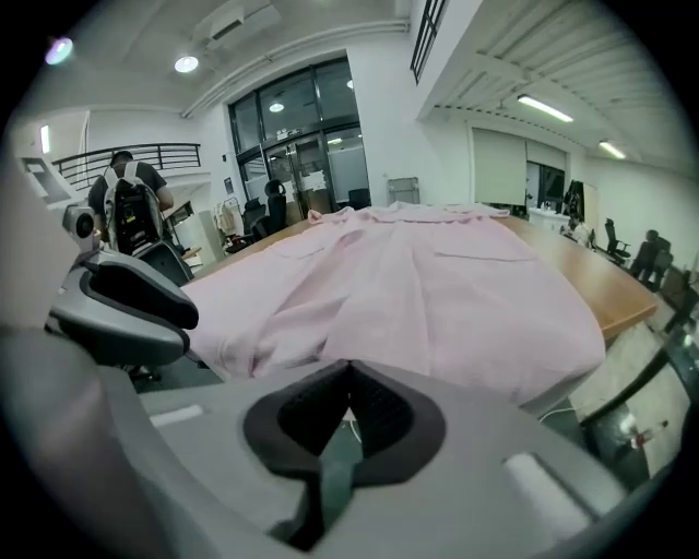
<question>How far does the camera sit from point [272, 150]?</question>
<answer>349.3 cm</answer>
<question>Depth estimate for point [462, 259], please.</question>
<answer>20.1 cm</answer>
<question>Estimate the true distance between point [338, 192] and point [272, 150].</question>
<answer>219.6 cm</answer>
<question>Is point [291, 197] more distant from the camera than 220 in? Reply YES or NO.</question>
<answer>NO</answer>
